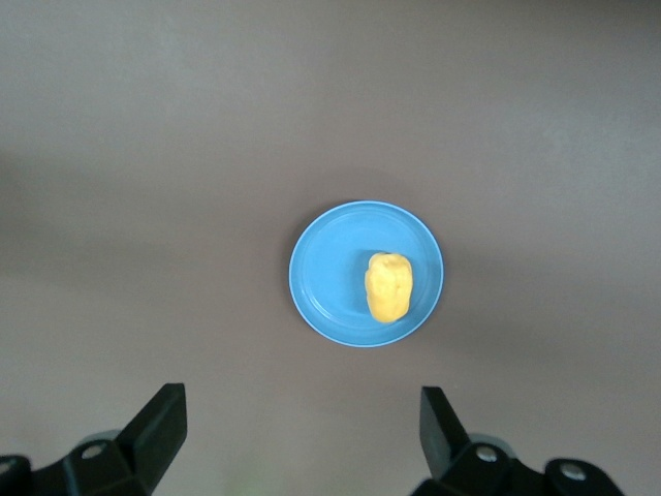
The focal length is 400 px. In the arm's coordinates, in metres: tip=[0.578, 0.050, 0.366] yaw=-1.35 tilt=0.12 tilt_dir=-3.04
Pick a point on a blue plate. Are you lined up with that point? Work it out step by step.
Blue plate: pixel (334, 250)
Where the gripper would land: (325, 230)
Gap right in the image ≈ 0.010 m
Gap up in the image ≈ -0.027 m
Image right, in the arm's axes = (cos(yaw), sin(yaw)) = (cos(-1.35), sin(-1.35)) = (0.219, -0.976)
Image up, in the arm's axes = (-sin(yaw), cos(yaw)) = (0.976, 0.219)
Move = gap right · image right + gap up · image up = 0.010 · (0.219, -0.976) + (-0.027) · (0.976, 0.219) = (-0.024, -0.016) m
Goal = tip + move = (0.578, 0.050) + (-0.024, -0.016) = (0.554, 0.034) m
Distance to move = √((-0.024)² + (-0.016)²) = 0.029 m
Lined up (within 0.02 m)? 0.029 ≥ 0.02, so no
